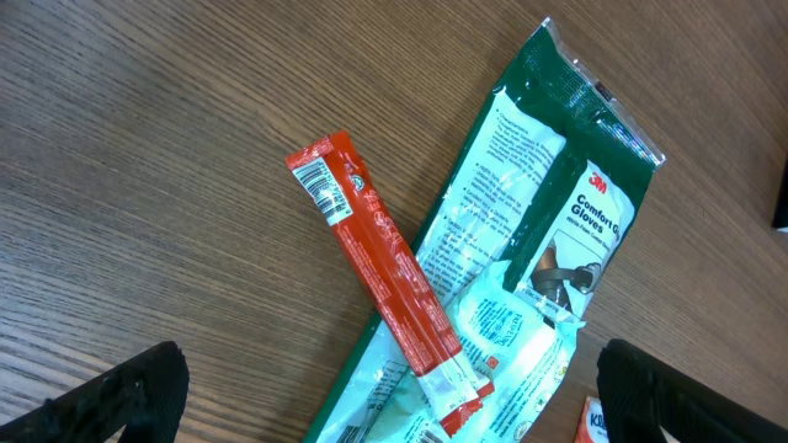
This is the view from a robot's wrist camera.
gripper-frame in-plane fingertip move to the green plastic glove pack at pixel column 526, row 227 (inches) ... right: 3.0, then down: 1.2
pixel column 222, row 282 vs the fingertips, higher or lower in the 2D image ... higher
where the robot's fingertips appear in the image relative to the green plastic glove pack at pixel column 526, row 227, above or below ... below
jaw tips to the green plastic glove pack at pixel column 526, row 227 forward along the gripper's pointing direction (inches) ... 5.3
